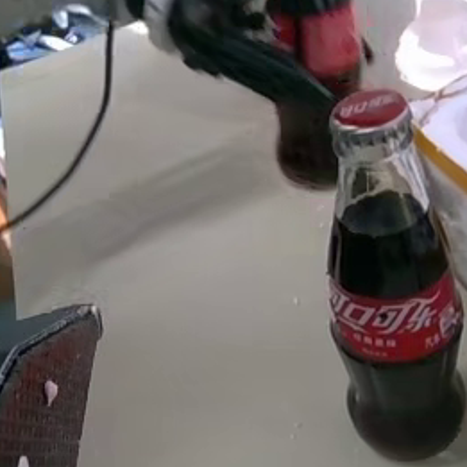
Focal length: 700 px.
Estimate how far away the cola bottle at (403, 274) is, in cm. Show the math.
Actual size ≈ 4.7 cm
Edge pixels: (330, 279), (451, 271)
Apparent size = sqrt((451 - 330)^2 + (279 - 271)^2) = 121 px
Depth = focal length * actual size / apparent size = 700 * 4.7 / 121 = 27.2 cm
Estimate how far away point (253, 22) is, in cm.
39.2
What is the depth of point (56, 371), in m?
0.085
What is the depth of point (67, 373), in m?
0.088
